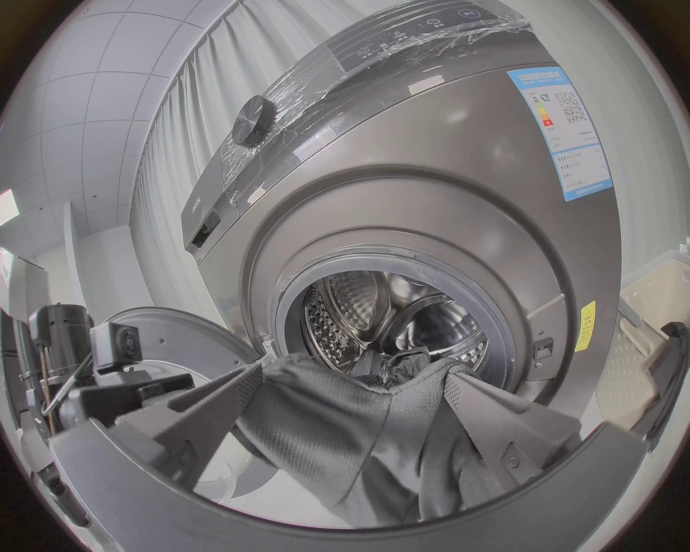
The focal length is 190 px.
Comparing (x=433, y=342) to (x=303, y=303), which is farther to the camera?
(x=433, y=342)

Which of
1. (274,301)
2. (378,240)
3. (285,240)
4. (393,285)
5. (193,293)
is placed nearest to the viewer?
(378,240)

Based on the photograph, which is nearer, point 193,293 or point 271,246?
point 271,246

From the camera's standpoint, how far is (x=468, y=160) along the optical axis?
0.106m

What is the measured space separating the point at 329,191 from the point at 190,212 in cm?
29.0

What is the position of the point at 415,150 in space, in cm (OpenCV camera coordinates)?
(5.2, -9.4, 11.8)

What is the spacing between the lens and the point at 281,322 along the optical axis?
0.257 meters

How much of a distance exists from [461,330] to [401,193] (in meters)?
0.482

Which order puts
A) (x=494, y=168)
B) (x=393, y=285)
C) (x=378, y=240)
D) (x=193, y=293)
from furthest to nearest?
(x=193, y=293)
(x=393, y=285)
(x=378, y=240)
(x=494, y=168)

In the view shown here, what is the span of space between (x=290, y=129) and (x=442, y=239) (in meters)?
0.169

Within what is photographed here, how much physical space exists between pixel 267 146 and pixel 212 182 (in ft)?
0.412

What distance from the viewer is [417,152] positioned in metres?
0.119

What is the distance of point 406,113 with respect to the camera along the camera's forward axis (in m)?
0.109

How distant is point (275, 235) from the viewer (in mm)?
216

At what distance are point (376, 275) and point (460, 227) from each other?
0.350m

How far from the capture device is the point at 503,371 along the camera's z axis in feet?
0.469

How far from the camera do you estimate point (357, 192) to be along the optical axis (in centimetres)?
15.6

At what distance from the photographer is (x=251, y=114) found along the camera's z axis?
144mm

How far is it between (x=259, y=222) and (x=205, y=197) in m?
0.130

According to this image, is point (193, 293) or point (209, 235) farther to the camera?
point (193, 293)

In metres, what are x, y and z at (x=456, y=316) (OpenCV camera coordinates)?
(0.300, 0.108, 0.455)

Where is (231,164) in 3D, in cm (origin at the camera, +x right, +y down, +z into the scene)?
(-14.0, -13.8, 18.7)

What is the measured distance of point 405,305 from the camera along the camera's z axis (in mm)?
473
